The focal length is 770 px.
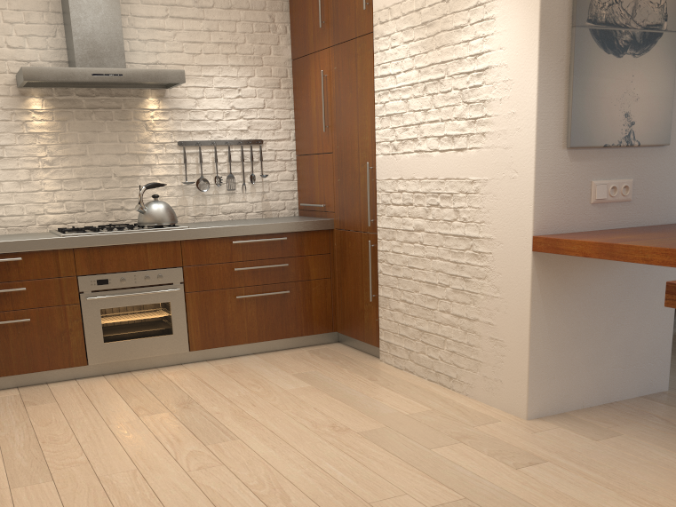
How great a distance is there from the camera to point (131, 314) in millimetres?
10823

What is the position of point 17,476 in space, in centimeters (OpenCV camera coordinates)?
(-141, 97, 328)

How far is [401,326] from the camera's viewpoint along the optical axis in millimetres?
4860

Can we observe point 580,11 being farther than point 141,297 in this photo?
No

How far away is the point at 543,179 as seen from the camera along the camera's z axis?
3.73 m

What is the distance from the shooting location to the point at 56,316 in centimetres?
482

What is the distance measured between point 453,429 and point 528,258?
0.90 metres

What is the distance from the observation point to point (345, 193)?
5.41 meters

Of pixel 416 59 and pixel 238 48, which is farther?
pixel 238 48

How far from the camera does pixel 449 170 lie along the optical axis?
430 centimetres

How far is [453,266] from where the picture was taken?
14.2ft

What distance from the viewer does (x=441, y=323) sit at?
14.7 ft

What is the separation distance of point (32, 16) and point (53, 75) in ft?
2.04

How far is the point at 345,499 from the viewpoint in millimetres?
2933

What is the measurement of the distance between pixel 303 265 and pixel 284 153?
3.29 ft

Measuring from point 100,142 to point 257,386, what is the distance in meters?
2.09

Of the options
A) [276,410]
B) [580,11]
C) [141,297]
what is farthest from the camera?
[141,297]

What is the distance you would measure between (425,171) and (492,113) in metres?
0.66

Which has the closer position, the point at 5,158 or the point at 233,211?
the point at 5,158

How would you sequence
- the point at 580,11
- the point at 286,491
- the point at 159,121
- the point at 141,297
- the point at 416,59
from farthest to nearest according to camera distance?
the point at 159,121, the point at 141,297, the point at 416,59, the point at 580,11, the point at 286,491

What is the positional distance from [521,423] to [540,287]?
26.7 inches

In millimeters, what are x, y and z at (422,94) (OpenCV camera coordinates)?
(467, -866, 4503)

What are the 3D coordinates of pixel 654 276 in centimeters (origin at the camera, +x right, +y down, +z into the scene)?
(166, 13, 412)
